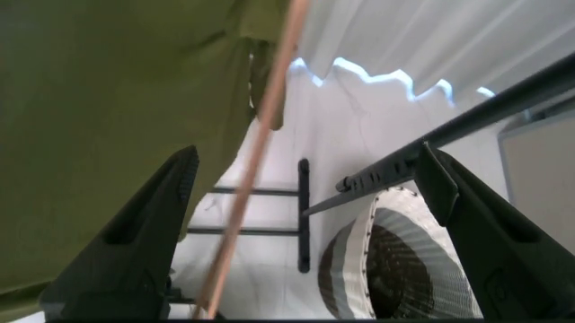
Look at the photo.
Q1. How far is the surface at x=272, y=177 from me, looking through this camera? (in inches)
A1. about 42.9 in

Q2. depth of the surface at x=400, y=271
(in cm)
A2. about 98.8 cm

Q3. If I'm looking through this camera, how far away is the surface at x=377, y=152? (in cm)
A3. about 116.9 cm

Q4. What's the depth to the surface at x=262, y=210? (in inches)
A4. about 41.9 in

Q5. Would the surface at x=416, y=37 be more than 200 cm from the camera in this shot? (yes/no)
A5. no

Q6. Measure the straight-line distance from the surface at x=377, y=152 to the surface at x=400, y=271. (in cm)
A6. about 45.3 cm

